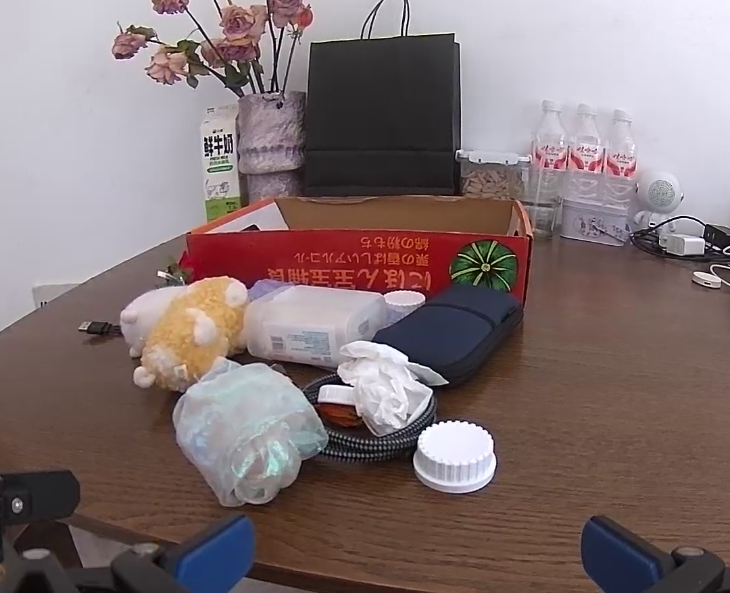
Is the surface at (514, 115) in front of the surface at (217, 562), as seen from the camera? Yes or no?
No.

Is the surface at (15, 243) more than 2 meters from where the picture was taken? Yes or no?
No.

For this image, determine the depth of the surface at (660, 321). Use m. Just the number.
0.431

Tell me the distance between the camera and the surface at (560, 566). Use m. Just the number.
0.175

